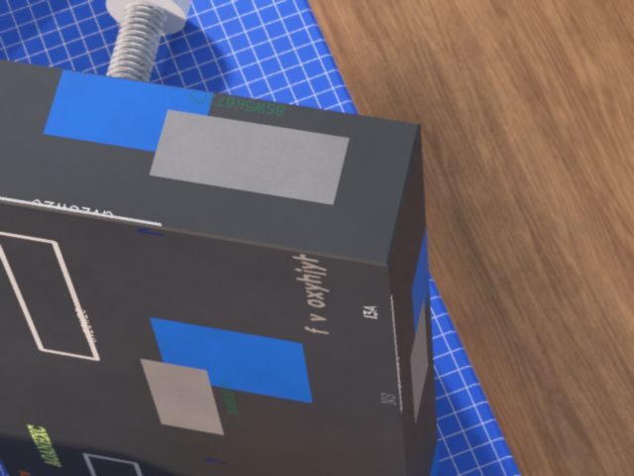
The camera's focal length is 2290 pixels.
> Depth-wise, pixel (x=137, y=13) or pixel (x=215, y=475): which comes first?
Pixel (x=215, y=475).
> What distance separates pixel (x=265, y=412) from pixel (x=439, y=92) (mm)?
~1105 millimetres.
> Checking: how far is pixel (x=17, y=118) from my camera right now (mm)?
~725 millimetres.
> i need the depth for pixel (x=265, y=412)
Use mm.
~819 millimetres.
> How far does pixel (x=326, y=418) lie from the point of view of this shot (mm)?
~812 millimetres.
> What distance is pixel (x=145, y=418) from the camera at (mm)?
~851 millimetres.
> Could you tell me how far apart pixel (x=145, y=418) and pixel (x=17, y=118) really are (mm)?
~167 millimetres.
> Determine whether pixel (x=439, y=92) is located at a distance greater than 950 millimetres from the camera. Yes or no?
Yes.
